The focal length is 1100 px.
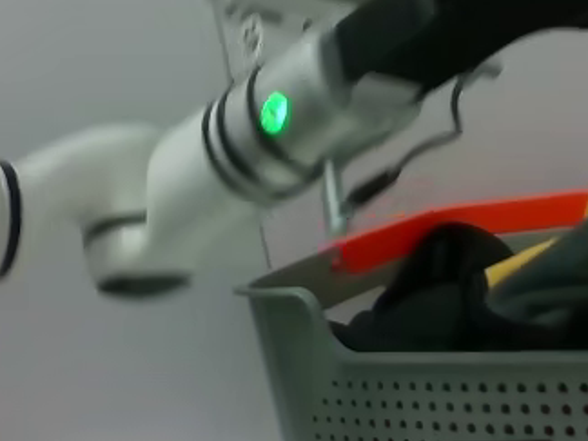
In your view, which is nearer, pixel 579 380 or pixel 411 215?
pixel 579 380

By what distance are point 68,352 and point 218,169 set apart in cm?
27.9

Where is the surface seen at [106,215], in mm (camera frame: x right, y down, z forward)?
(-85, -3, 500)

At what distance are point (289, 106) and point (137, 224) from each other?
0.352 ft

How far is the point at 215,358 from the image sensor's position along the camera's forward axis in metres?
0.722

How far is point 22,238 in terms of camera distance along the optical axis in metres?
0.479

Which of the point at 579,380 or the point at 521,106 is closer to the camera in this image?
the point at 579,380

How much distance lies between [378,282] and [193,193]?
233 millimetres

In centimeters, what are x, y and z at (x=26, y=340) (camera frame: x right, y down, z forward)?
(-16.5, 7.4, 69.0)

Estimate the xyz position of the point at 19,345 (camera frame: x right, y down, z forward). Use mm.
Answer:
(-169, 77, 690)

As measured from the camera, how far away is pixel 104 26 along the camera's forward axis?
2.251ft

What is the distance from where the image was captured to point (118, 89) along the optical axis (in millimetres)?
690

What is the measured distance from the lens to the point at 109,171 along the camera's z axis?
495 millimetres

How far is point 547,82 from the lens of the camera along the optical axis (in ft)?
2.466

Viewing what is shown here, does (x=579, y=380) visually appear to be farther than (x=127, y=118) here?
No

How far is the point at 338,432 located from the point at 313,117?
176 millimetres

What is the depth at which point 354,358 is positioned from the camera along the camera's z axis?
1.678 ft

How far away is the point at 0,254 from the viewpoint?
0.474 m

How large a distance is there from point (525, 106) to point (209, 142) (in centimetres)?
35.0

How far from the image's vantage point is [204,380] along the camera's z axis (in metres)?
0.721

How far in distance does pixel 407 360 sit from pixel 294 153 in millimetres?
113
